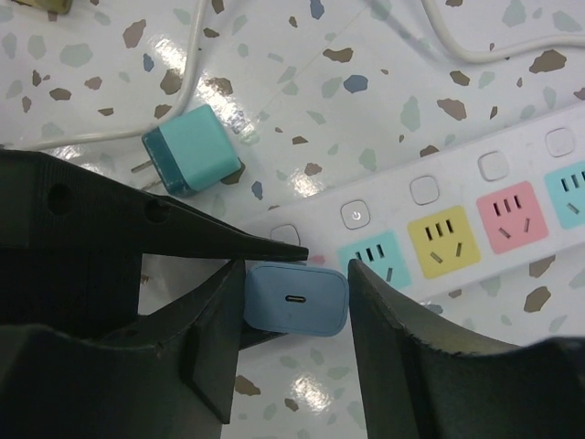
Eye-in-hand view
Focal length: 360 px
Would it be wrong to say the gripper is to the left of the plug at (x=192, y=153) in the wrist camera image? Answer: yes
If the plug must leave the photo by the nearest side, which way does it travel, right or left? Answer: left
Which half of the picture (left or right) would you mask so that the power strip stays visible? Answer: left
